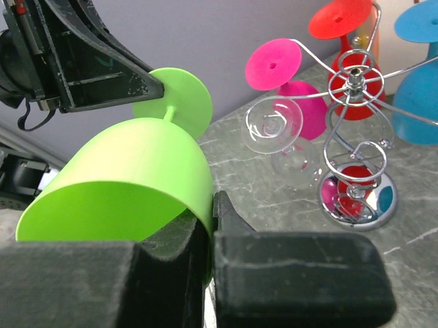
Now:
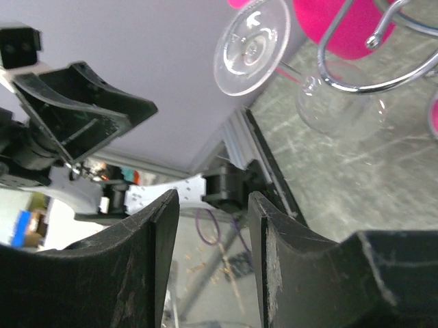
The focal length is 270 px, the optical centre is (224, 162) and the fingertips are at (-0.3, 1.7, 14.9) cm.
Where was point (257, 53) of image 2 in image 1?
[274, 130]
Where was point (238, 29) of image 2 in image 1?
[263, 108]
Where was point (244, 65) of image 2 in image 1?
[264, 133]
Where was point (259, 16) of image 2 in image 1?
[281, 107]
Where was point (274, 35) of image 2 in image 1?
[290, 125]
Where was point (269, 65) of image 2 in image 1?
[285, 144]
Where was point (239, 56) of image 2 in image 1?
[261, 126]
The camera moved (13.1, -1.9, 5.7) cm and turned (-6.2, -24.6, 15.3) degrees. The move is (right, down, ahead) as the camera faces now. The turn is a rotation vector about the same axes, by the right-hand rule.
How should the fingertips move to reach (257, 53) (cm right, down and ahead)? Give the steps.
Same point in image 1: (274, 130)
Lens distortion: small
Corrected for the turn = (274, 130) rotated by (6.2, 24.6, -15.3) degrees = (397, 58)
Shift in x = 397 - 257 = 140 px
Pixels from centre = 397 - 224 = 173 px
Depth = (focal length * move right - pixels from centre * move ahead) / shift = (270 * 13.1 - 173 * 5.7) / 140 = (3537 - 986.1) / 140 = 2550.9 / 140 = 18.2 cm
Right of the camera = (x - centre x) * depth / focal length = (257 - 224) * 18.2 / 270 = 2.2 cm
Down from the camera = (y - centre y) * depth / focal length = (53 - 162) * 18.2 / 270 = -7.3 cm
Offset = (right, down, depth) - fingertips = (2.2, -7.3, 18.2) - (-0.3, 1.7, 14.9) = (2.5, -9.0, 3.3) cm
Between the fingers? no
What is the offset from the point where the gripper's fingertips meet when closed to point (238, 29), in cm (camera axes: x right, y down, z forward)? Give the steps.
Same point in image 1: (263, 108)
Lens distortion: small
Corrected for the turn = (263, 108) rotated by (6.2, 24.6, -15.3) degrees = (375, 37)
Shift in x = 375 - 238 = 137 px
Pixels from centre = 375 - 224 = 151 px
Depth = (focal length * move right - pixels from centre * move ahead) / shift = (270 * 13.1 - 151 * 5.7) / 137 = (3537 - 860.7) / 137 = 2676.3 / 137 = 19.5 cm
Right of the camera: about 1.1 cm
Down from the camera: about -9.8 cm
Offset = (right, down, depth) - fingertips = (1.1, -9.8, 19.5) - (-0.3, 1.7, 14.9) = (1.4, -11.5, 4.6) cm
Between the fingers? no
